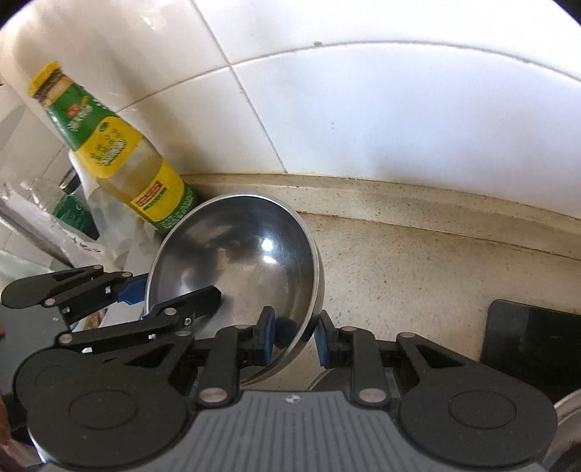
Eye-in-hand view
Estimate how far from the lens the spot at pixel 229,318 is. Answer in a sentence.
=> The spot at pixel 229,318 has a depth from the camera of 16.3 centimetres.
From where the camera stands, is the spot at pixel 290,151 or the spot at pixel 226,385 closer? Answer in a sentence.
=> From the camera's viewpoint, the closer of the spot at pixel 290,151 and the spot at pixel 226,385 is the spot at pixel 226,385.
What distance is the spot at pixel 206,216 from the camera at? Answer in a sentence.
=> The spot at pixel 206,216 is at a depth of 16.3 centimetres.
The spot at pixel 229,318 from the spot at pixel 206,216, distance? Answer in a sentence.
=> The distance of the spot at pixel 229,318 from the spot at pixel 206,216 is about 6.5 centimetres.
What distance separates the spot at pixel 173,241 from the camera? Answer in a sentence.
=> From where the picture was taken, the spot at pixel 173,241 is about 16.2 centimetres away.
